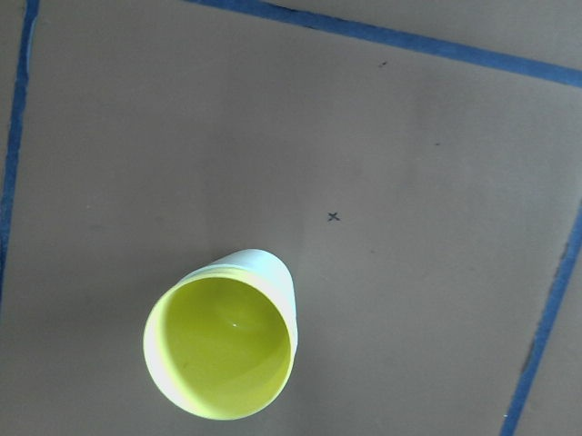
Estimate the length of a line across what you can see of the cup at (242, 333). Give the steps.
True size ≈ 8.1 cm
Opposite edges: (144, 341), (296, 330)
Size in pixels = √((296 - 144)² + (341 - 330)²) = 152 px
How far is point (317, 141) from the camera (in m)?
0.29
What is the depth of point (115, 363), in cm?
32.3
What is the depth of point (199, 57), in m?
0.28
